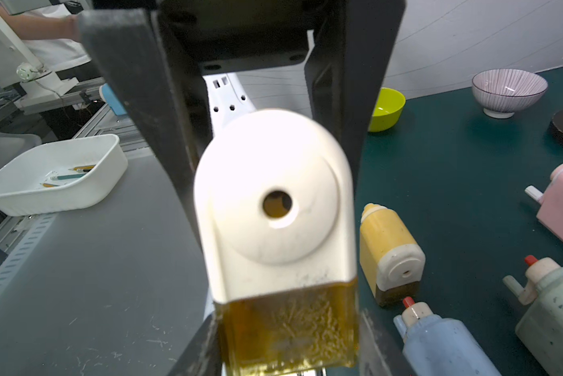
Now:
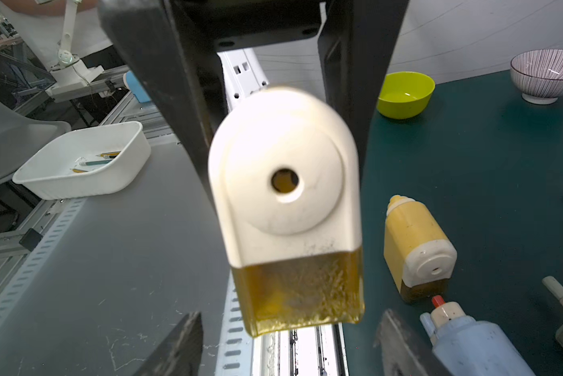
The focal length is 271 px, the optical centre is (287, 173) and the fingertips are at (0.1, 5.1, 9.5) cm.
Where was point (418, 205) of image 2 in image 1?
[389, 212]
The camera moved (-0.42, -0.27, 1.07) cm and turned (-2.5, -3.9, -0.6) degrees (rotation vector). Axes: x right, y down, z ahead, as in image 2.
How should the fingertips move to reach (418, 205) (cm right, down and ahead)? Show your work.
In image 1: (389, 212)
Lens distortion: small
Corrected for the turn = (389, 212) rotated by (2.5, 3.9, 0.6) degrees = (410, 202)
Shift in x = 410 - 418 = -8 px, too small to triangulate
Estimated depth ≈ 28.5 cm
Right of the camera ≈ 13.7 cm
Down from the camera ≈ 3.2 cm
From the fingertips = (right, down, depth) - fingertips = (13.7, 3.2, 28.5) - (0.1, 5.1, 9.5) = (13.6, -1.9, 19.0) cm
Would closing now pinch that exact spot? no
